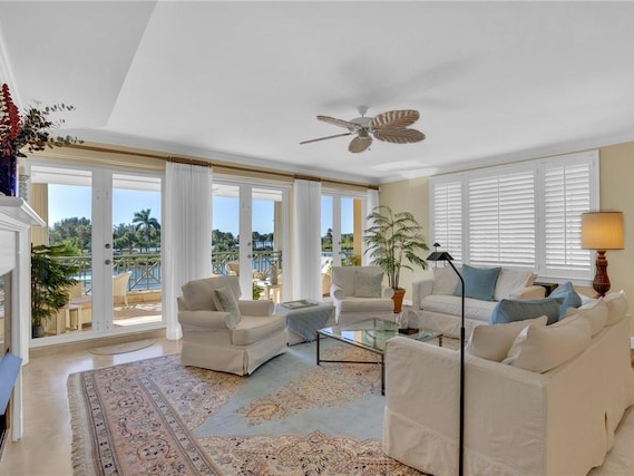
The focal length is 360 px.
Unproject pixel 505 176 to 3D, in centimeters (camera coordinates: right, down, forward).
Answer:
(278, -90, 528)

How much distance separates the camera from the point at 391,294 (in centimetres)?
487

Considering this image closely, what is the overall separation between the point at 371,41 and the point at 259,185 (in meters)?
3.67

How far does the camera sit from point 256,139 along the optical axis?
440 cm

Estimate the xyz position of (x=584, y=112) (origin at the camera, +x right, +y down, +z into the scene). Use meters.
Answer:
(2.60, -1.22, 3.48)

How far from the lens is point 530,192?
5.01 m

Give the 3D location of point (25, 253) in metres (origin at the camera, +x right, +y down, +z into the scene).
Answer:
(-2.92, 0.16, 3.58)

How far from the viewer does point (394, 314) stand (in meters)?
5.13

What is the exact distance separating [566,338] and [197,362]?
3.05 meters

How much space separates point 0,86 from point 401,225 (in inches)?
227

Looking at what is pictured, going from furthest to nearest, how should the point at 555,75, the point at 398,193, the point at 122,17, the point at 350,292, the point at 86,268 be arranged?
the point at 398,193, the point at 350,292, the point at 86,268, the point at 555,75, the point at 122,17

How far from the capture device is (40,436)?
238 cm

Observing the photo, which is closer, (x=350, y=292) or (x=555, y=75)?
(x=555, y=75)

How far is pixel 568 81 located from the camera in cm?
281

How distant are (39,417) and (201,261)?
2.43 m

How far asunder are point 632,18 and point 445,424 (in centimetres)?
248

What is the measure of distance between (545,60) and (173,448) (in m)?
3.55

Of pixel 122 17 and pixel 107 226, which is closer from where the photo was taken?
pixel 122 17

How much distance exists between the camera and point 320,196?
6.16m

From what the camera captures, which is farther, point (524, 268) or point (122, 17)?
point (524, 268)

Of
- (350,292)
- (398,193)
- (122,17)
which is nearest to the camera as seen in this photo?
(122,17)

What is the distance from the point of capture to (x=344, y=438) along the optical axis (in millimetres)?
2309

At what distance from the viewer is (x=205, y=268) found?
4.82 meters
